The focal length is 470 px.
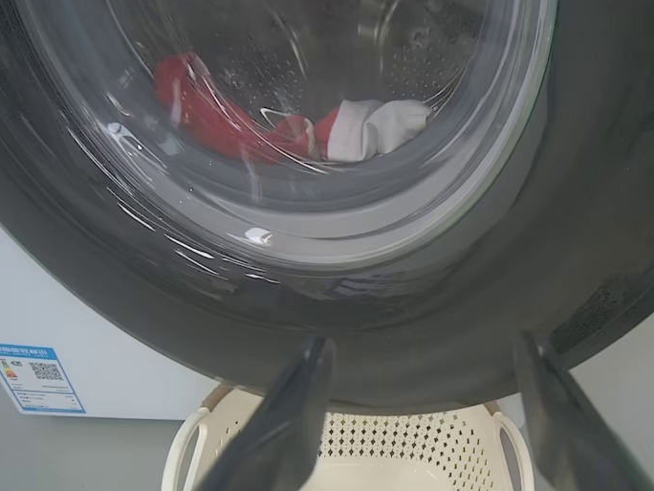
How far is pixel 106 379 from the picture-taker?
0.532m

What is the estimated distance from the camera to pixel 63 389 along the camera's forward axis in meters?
0.548

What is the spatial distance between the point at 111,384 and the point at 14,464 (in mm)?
153

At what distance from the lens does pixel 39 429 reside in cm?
59.5

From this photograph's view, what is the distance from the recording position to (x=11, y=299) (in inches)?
18.74

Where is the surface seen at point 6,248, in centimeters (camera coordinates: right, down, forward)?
(-26.3, 0.5, 44.3)

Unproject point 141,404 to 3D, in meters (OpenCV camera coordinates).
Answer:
(-0.207, 0.181, 0.555)

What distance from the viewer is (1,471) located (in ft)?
1.809

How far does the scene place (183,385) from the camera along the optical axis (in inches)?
20.90

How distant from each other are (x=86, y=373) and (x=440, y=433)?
0.389 m

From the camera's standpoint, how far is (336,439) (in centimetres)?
53.6

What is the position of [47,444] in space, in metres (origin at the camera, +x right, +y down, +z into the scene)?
(-0.322, 0.233, 0.580)

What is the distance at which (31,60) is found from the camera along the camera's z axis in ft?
1.158

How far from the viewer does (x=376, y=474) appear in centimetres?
53.0
